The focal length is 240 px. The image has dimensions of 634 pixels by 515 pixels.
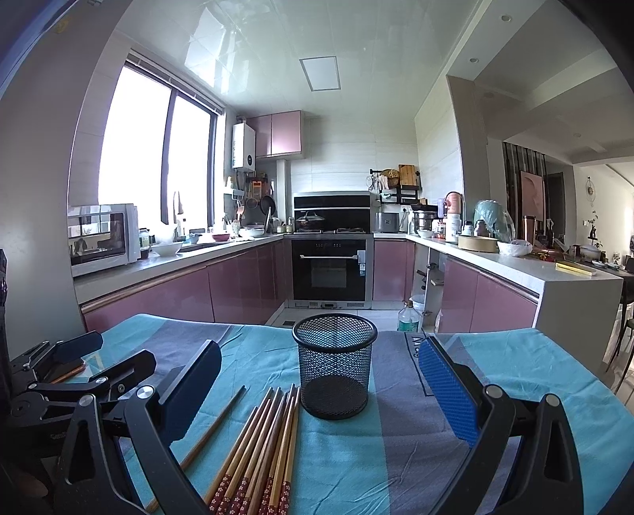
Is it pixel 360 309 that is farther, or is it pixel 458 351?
pixel 360 309

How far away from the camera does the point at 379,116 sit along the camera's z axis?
2.433 meters

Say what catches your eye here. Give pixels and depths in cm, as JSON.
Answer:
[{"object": "plastic bottle", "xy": [408, 317], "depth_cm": 169.6}]

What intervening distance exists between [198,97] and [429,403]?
8.305 feet

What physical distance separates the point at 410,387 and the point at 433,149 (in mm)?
2388

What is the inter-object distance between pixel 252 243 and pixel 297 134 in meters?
1.558

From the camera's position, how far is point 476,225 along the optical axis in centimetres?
114.2

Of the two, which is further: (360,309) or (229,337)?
(360,309)

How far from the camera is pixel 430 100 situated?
1730mm

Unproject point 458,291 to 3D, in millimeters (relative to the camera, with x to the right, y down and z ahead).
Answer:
(690, 88, 1056)

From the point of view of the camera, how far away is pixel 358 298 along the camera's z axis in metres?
2.448

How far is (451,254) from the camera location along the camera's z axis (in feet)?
3.808

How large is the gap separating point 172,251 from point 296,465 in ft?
3.912

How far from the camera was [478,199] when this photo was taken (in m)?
1.458

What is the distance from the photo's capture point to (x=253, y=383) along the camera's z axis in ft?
0.945

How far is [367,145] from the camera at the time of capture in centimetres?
257.2

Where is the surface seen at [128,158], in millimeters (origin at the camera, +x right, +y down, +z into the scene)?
(-1249, -762, 1100)

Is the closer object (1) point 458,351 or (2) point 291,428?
(2) point 291,428
